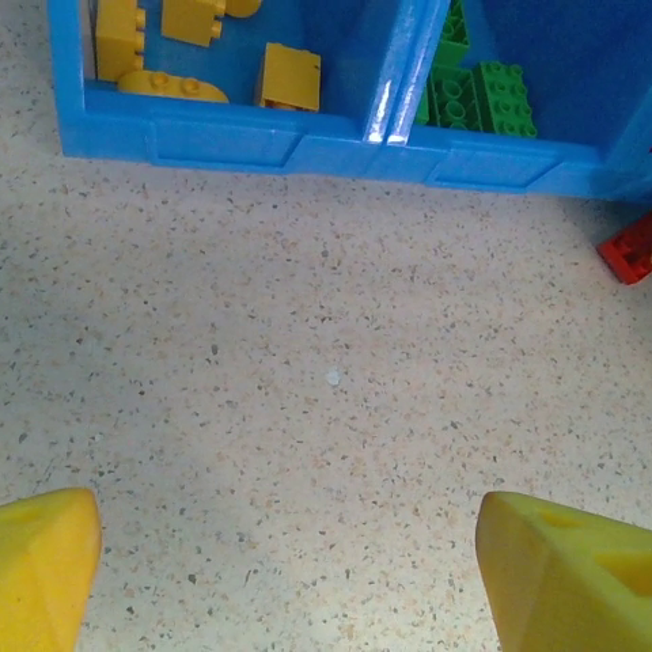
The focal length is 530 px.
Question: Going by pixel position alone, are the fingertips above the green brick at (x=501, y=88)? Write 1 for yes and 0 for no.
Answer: 0.

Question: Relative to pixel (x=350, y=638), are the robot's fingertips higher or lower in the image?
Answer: Higher.

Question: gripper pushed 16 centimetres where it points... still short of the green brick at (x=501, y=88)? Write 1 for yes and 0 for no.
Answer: 1

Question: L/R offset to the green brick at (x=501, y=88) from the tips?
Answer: 0.139 metres right.

